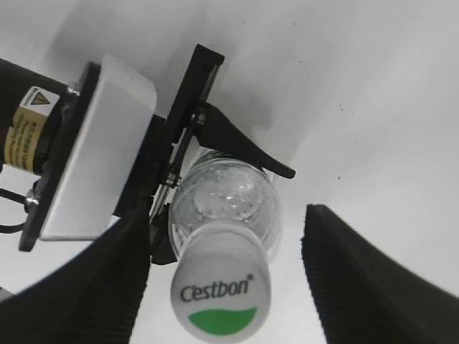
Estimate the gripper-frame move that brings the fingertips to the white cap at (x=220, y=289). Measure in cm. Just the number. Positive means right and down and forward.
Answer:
[-0.3, 0.6, -2.0]
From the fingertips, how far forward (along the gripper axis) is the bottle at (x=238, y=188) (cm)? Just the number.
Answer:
5.4
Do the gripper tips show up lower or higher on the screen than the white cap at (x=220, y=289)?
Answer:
higher
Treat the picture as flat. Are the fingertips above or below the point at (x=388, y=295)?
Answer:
above
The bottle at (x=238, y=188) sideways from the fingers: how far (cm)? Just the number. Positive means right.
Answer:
0.6
